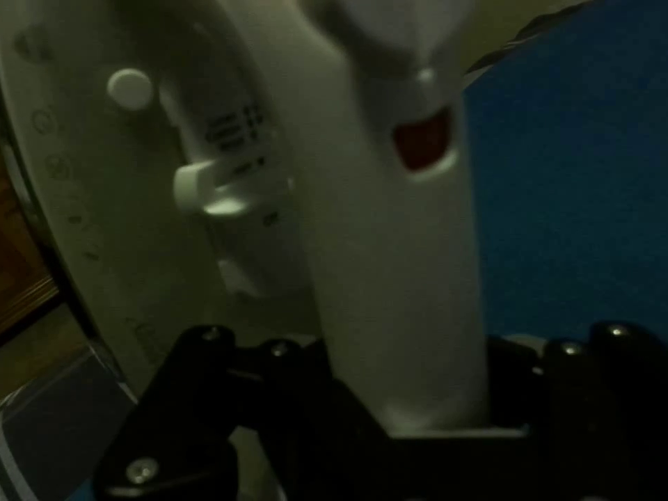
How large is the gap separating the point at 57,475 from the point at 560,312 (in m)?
0.238

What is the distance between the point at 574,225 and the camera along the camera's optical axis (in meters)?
0.254

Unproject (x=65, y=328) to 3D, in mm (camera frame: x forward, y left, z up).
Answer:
(1399, 763, -221)

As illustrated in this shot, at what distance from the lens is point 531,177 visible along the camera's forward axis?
0.287 m

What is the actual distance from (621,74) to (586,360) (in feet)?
0.947

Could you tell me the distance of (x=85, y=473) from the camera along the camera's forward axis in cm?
22.7

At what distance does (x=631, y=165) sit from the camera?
0.276 metres

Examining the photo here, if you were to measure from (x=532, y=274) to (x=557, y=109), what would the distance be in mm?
142

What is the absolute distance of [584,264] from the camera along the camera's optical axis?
0.236 m

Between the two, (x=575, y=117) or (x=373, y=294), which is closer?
(x=373, y=294)

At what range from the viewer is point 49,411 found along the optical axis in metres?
0.263

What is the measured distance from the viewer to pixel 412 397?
0.310 ft

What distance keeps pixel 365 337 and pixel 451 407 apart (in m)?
0.021

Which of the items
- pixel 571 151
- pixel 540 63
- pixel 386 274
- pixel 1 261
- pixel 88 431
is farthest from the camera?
pixel 1 261

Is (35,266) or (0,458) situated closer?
(0,458)

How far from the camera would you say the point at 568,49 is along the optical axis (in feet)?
1.253

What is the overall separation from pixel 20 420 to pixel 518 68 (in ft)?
1.284

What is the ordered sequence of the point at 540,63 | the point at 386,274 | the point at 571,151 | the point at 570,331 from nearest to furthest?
1. the point at 386,274
2. the point at 570,331
3. the point at 571,151
4. the point at 540,63

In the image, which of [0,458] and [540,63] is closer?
[0,458]

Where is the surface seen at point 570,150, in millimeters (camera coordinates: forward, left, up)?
(296, -131, 56)

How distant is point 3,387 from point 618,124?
1482 millimetres

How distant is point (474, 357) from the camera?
0.333ft

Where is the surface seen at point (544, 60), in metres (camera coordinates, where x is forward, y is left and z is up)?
(0.378, -0.149, 0.135)
